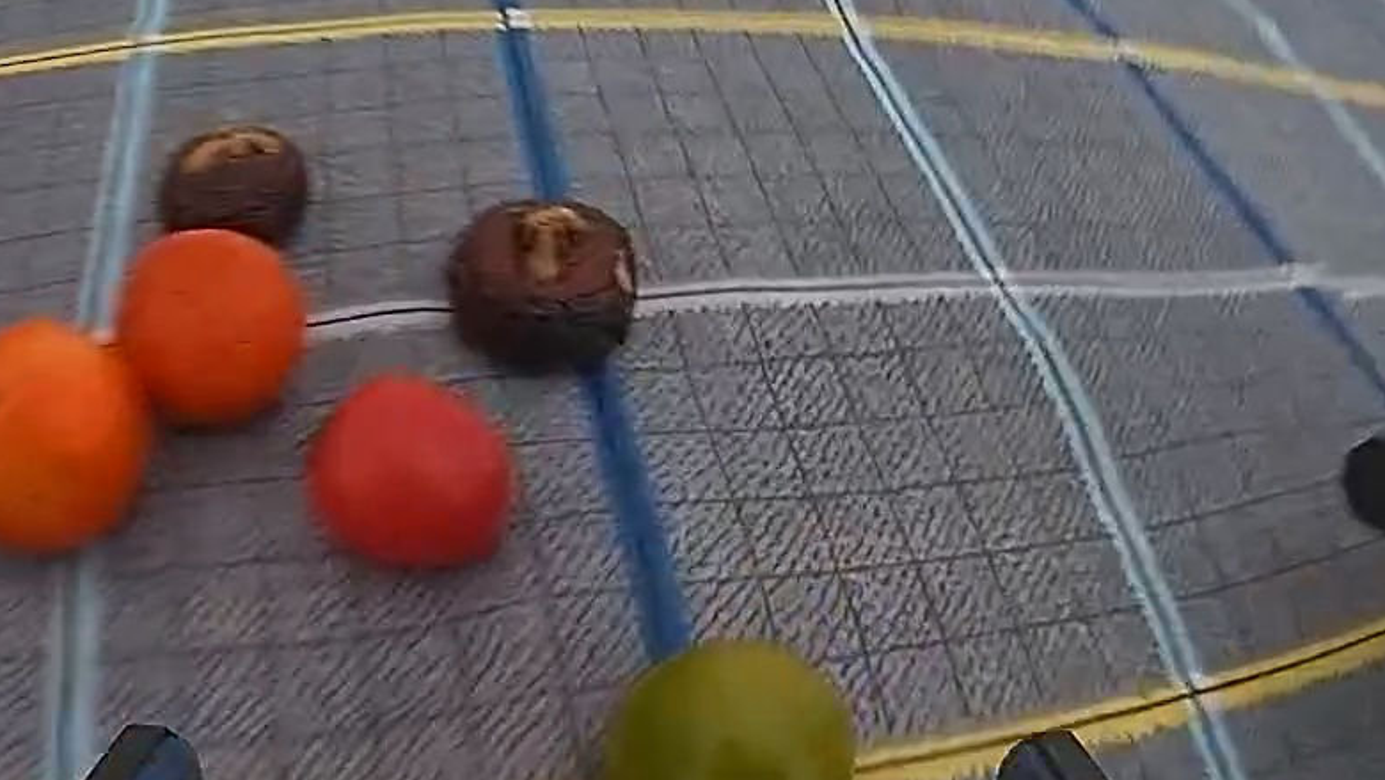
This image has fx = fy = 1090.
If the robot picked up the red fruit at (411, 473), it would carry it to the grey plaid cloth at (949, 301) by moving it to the right in the frame.
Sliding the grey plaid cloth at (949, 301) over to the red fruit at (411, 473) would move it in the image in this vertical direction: down.
